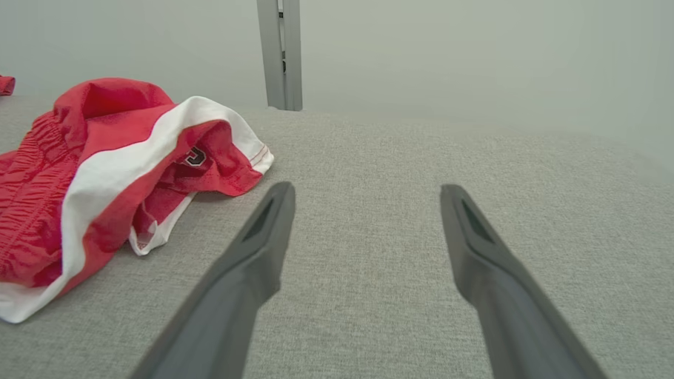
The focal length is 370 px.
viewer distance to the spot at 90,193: 22cm
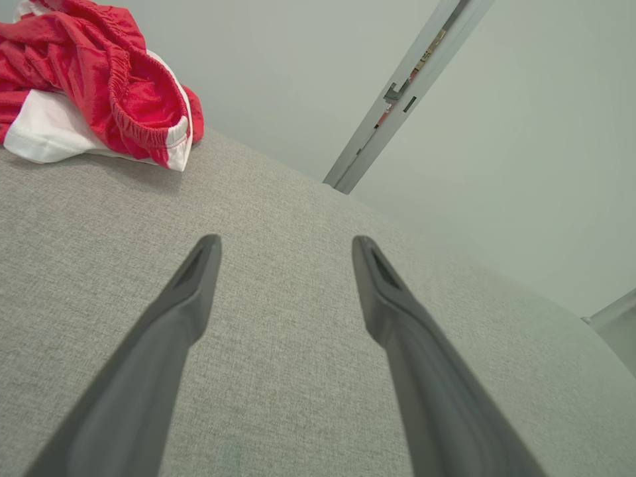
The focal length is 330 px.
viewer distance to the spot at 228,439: 17cm
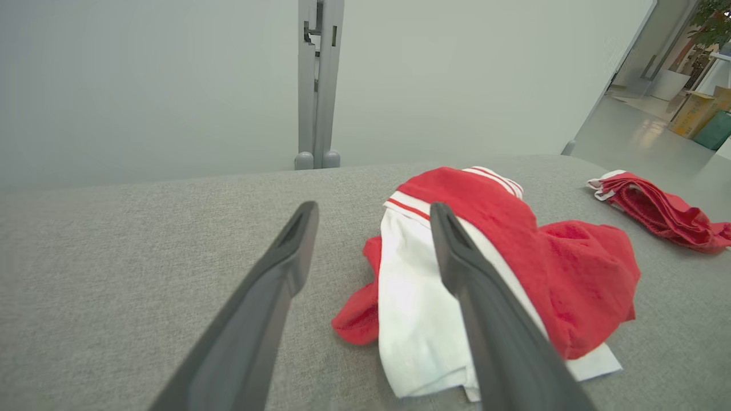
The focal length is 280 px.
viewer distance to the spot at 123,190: 27cm
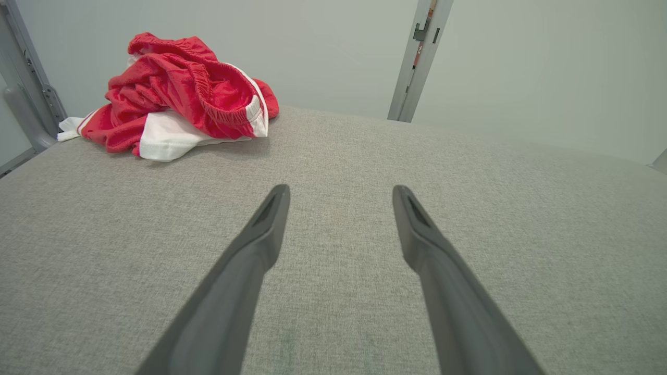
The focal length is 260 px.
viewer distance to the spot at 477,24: 61cm
